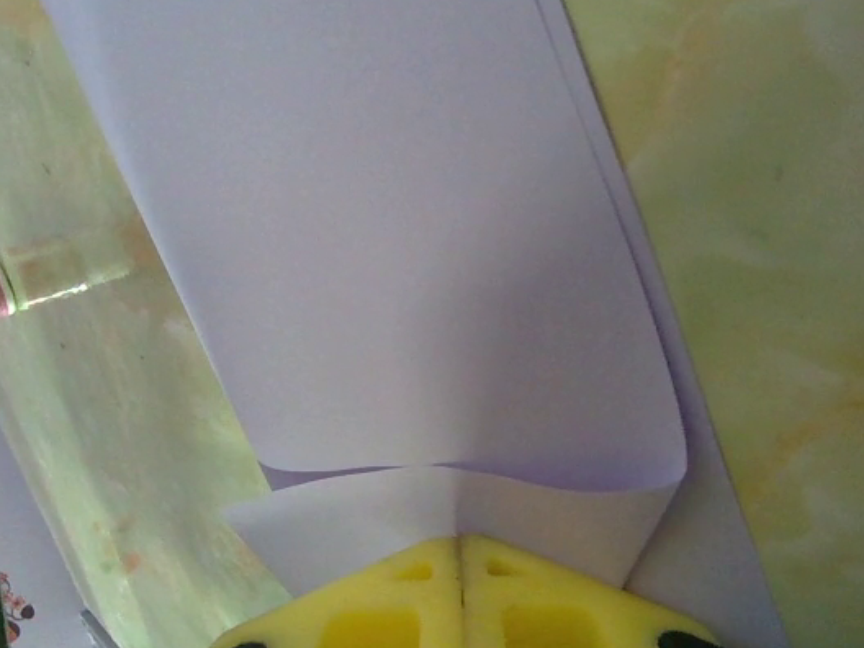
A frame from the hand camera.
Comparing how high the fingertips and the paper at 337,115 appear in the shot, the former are lower.
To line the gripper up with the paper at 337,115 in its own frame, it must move 6.2 centimeters up.
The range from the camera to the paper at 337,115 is 7.9 centimeters.
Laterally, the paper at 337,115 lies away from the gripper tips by 1.6 centimeters left.
